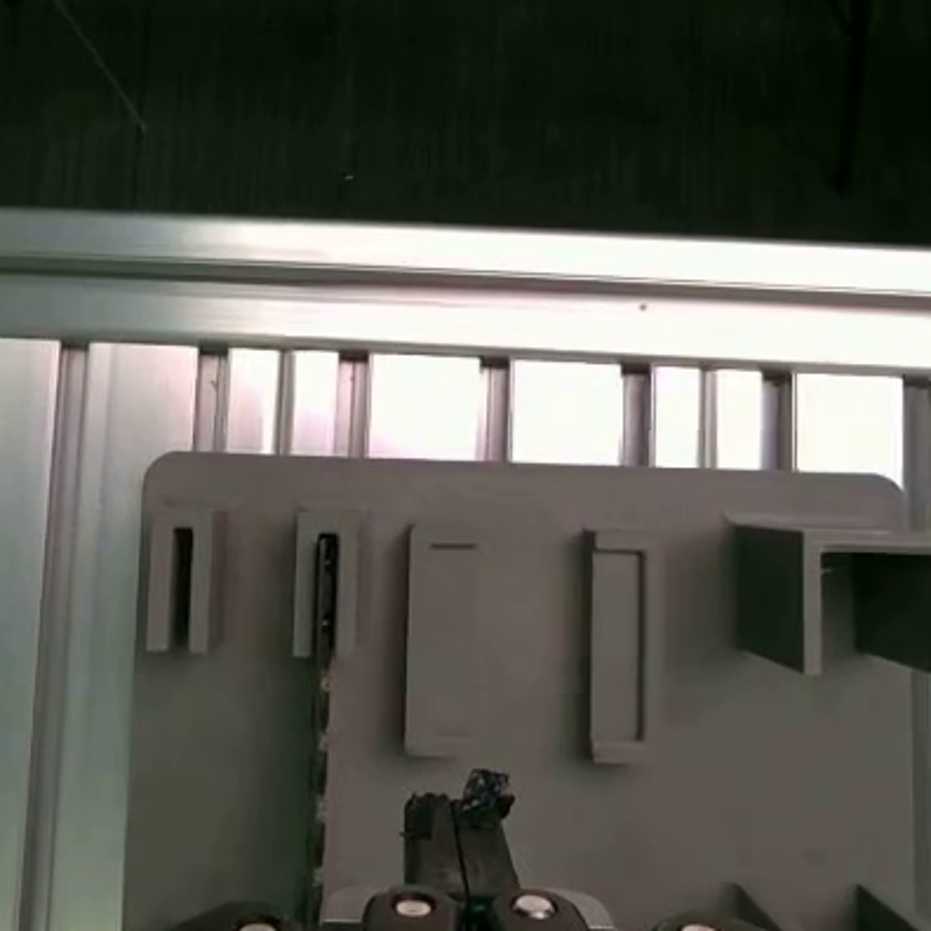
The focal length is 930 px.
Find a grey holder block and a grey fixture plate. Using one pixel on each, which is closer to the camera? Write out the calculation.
Grey holder block: at (807, 579), depth ≈ 21.2 cm
Grey fixture plate: at (544, 621), depth ≈ 24.8 cm
Comparison: 21.2 < 24.8
Closer: grey holder block
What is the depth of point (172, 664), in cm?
24.8
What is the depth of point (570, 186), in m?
1.07
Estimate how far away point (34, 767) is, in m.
0.25
